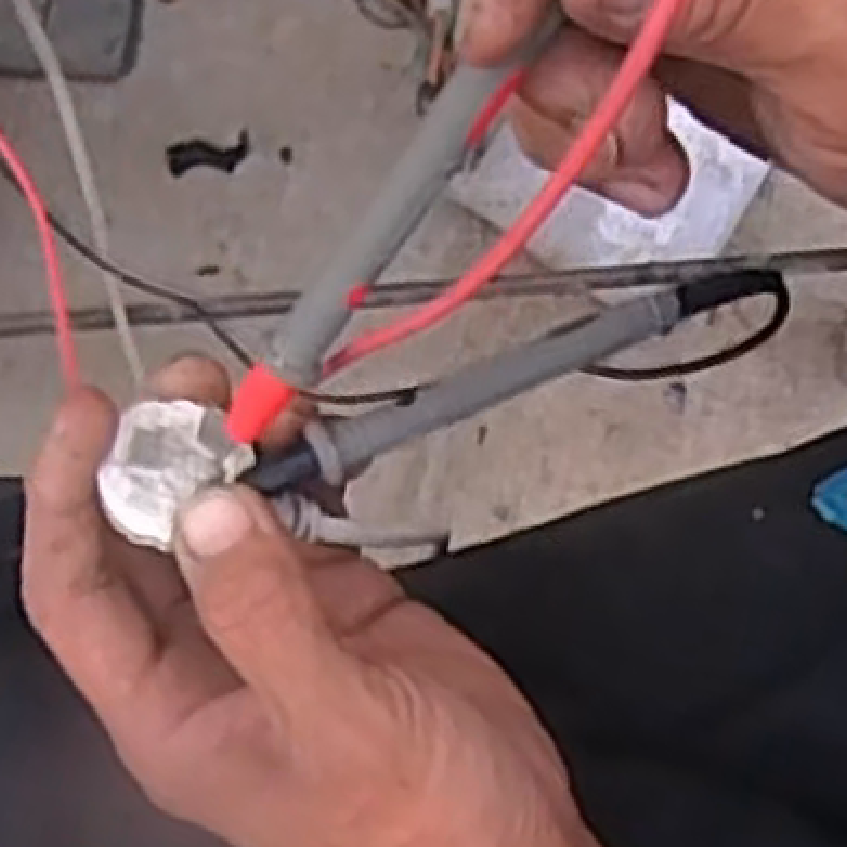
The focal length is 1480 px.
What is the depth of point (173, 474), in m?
0.328
